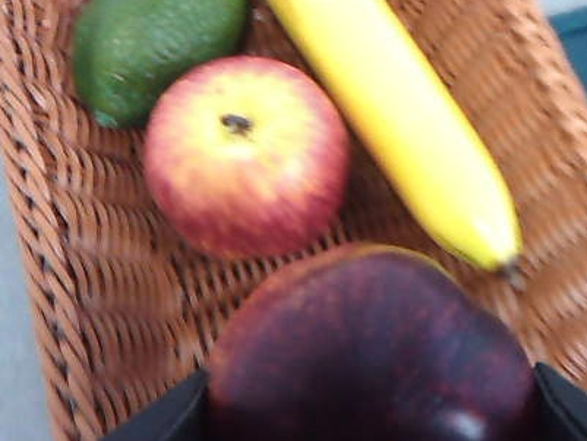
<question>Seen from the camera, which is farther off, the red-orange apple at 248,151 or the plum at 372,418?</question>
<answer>the red-orange apple</answer>
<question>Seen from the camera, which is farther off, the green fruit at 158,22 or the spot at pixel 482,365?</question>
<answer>the green fruit at 158,22</answer>
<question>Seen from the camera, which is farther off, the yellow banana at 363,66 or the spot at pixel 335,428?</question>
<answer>the yellow banana at 363,66</answer>
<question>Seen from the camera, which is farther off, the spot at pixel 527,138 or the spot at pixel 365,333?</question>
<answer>the spot at pixel 527,138</answer>
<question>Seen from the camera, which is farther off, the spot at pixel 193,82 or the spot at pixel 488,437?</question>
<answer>the spot at pixel 193,82</answer>
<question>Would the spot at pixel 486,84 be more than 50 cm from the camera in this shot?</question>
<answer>no</answer>
